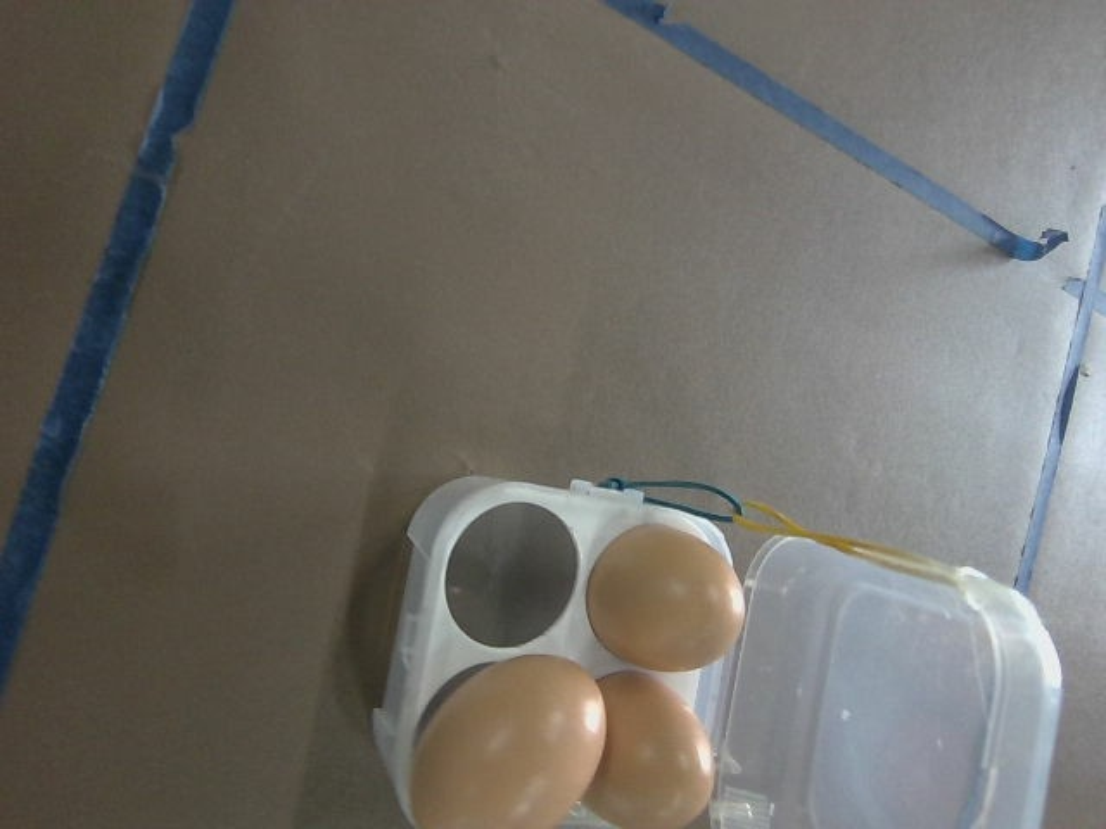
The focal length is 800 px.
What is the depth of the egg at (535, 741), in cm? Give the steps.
Real size ≈ 4.8 cm
Edges: (419, 741), (603, 741)
Size in pixels = 603 - 419 = 184 px
Distance = focal length × real size / size in pixels = 800 × 4.8 / 184 = 20.9 cm
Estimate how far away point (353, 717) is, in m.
0.244
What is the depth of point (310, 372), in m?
0.235
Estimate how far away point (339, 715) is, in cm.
24.2
